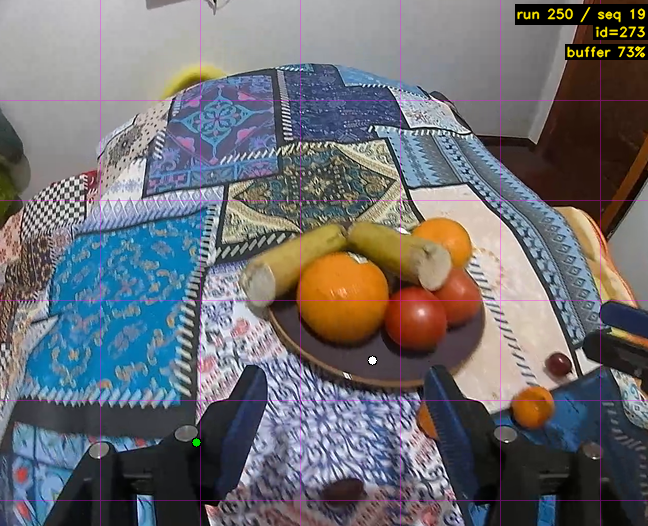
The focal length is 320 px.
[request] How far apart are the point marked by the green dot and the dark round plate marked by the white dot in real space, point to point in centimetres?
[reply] 17.4 cm
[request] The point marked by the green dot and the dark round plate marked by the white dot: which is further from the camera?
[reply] The dark round plate marked by the white dot
